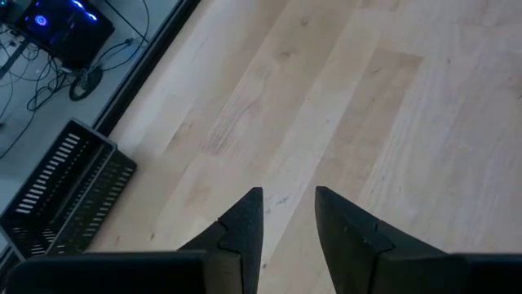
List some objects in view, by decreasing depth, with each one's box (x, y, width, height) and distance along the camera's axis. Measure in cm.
1. black cable: [69, 66, 34, 35], 195.0 cm
2. black plastic basket: [0, 120, 136, 140], 36.4 cm

